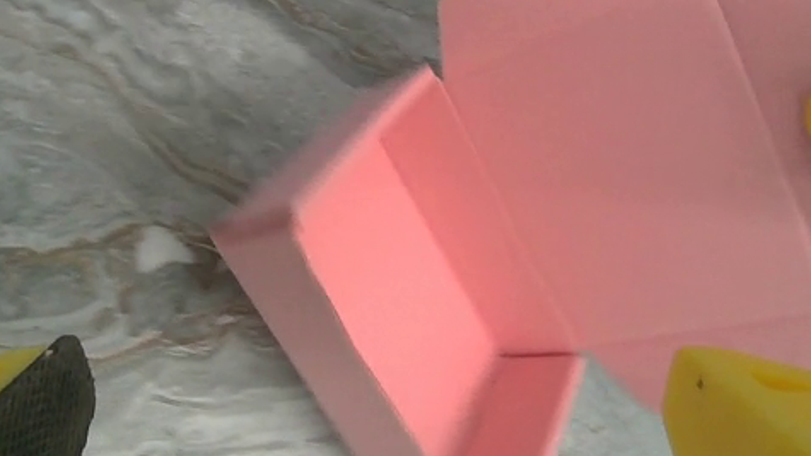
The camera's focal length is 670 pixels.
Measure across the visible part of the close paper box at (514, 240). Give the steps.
True span ≈ 18.9 cm
Edge pixels: (276, 337), (803, 124)
Apparent span = √((803 - 276)² + (337 - 124)²) = 568 px
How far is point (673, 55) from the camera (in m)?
0.226
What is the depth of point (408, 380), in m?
0.279
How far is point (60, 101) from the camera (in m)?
0.263
